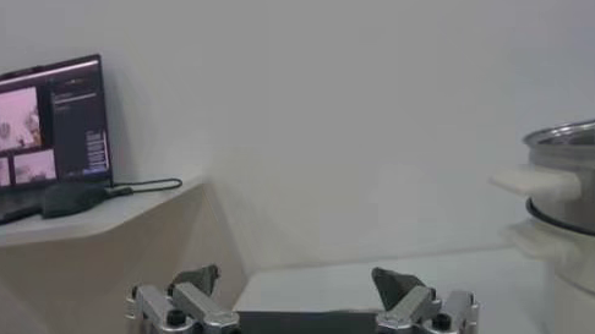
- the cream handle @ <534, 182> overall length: 3 inches.
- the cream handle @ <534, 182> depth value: 14 inches.
